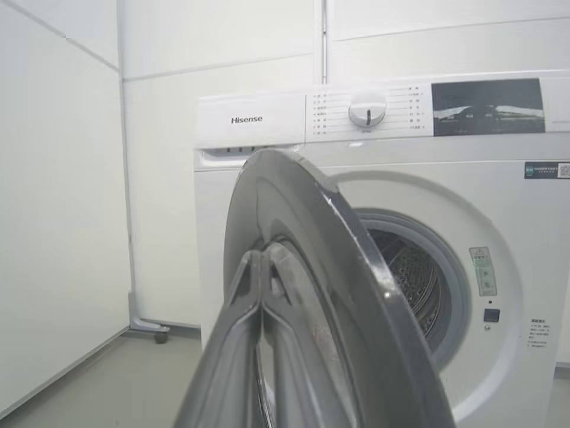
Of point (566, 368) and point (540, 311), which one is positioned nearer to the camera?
point (540, 311)

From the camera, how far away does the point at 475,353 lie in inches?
17.44

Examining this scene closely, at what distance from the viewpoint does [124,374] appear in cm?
88.9

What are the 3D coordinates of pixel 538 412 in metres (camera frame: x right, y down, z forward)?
(0.368, 0.286, 0.416)

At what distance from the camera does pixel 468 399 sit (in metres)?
0.446

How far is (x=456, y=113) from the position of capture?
1.332 ft

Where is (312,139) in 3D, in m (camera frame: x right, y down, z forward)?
(0.039, -0.106, 0.425)

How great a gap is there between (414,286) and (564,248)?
198mm

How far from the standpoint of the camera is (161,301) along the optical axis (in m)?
1.149

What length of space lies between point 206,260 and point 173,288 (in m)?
0.742

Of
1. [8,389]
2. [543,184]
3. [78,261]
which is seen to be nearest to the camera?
[543,184]

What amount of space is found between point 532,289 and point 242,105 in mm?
485

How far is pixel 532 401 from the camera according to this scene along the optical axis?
1.364 feet

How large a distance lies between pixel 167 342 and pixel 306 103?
107.0 cm

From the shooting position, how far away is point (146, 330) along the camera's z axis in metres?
1.134

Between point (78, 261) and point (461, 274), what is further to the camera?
point (78, 261)

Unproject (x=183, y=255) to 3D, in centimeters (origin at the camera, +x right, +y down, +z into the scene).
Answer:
(-40.0, 16.3, 111.3)

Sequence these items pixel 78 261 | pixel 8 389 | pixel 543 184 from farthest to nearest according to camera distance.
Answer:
pixel 78 261, pixel 8 389, pixel 543 184

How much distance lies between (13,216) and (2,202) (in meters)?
0.047

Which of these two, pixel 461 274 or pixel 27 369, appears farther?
pixel 27 369

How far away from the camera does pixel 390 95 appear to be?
1.352 feet

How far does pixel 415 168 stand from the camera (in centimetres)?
41.7
